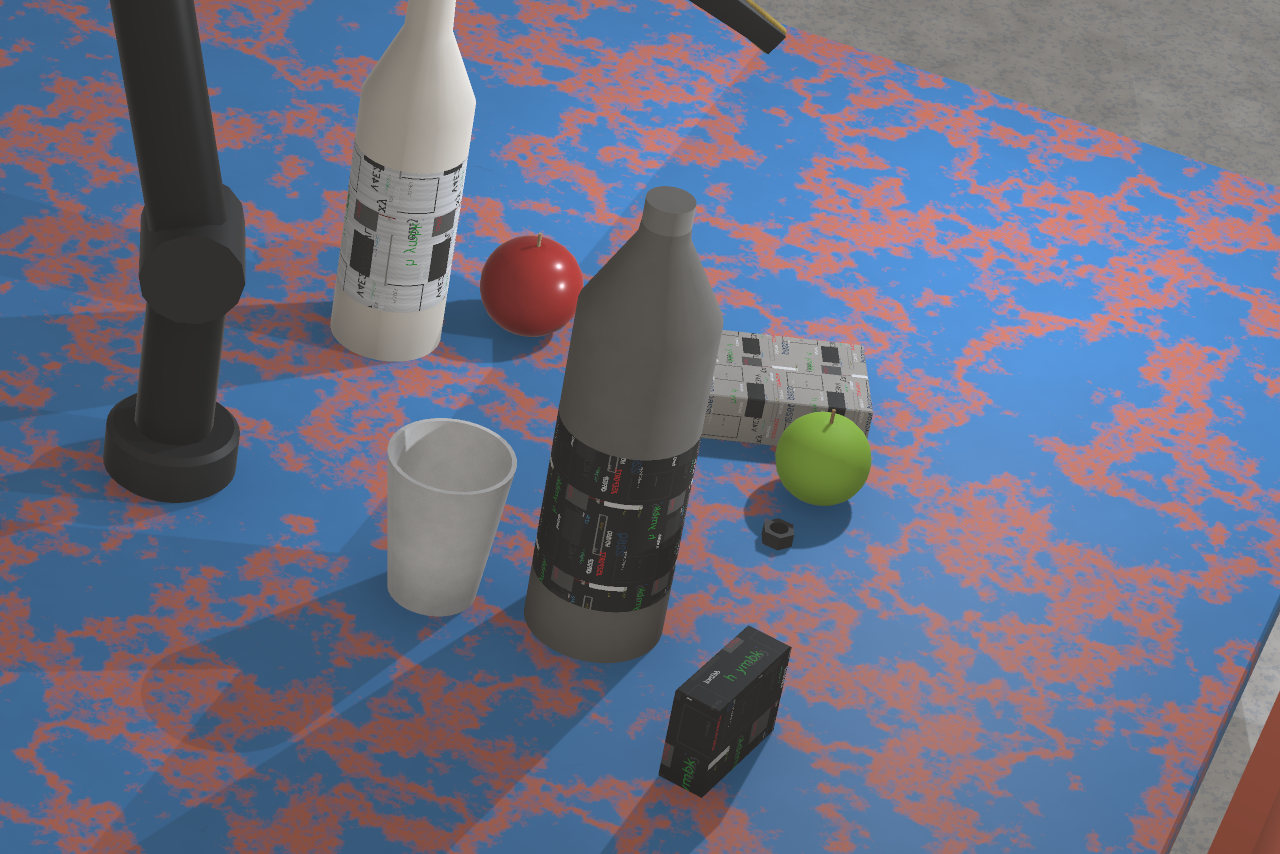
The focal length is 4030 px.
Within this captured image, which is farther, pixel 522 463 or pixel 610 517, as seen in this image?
pixel 522 463

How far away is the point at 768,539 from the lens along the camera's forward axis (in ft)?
8.569

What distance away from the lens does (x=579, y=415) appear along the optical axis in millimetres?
2400

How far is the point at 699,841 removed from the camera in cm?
236.3

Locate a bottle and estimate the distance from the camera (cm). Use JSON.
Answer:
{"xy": [626, 442], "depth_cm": 239.3}

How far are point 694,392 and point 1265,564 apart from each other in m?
0.499

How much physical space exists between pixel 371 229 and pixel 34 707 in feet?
1.500

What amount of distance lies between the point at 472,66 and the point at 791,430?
556mm

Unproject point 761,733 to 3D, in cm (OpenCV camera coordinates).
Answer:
(7.4, 18.6, 244.0)

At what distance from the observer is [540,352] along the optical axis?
9.055 feet

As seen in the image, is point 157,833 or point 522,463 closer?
point 157,833

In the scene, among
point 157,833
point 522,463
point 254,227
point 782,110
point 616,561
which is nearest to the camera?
point 157,833

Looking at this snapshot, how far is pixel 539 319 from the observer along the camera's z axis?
274.0cm

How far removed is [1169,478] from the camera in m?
2.752

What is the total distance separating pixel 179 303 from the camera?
2.472 metres

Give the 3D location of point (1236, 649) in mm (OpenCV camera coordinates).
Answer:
(385, 144, 2601)

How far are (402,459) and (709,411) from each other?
0.282m

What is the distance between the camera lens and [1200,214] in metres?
3.053

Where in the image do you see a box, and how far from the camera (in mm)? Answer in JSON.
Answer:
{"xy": [724, 711], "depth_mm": 2363}
